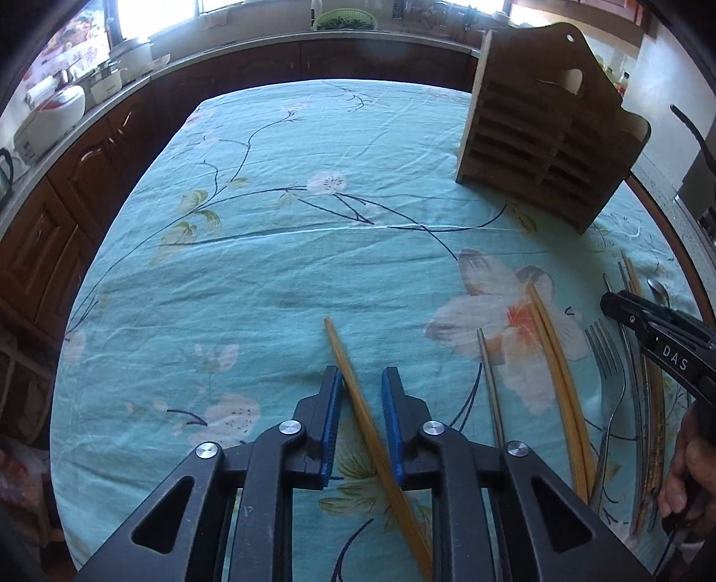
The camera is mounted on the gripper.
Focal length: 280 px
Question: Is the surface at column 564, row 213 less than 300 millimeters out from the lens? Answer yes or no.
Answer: Yes

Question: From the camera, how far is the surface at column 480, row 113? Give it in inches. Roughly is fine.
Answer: 6 inches

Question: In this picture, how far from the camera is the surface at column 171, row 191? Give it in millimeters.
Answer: 207 millimeters

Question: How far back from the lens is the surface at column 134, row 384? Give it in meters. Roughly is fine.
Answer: 0.12 meters

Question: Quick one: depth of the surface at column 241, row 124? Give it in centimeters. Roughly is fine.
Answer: 28 centimeters

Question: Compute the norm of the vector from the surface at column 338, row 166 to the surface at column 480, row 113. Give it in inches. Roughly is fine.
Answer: 5 inches

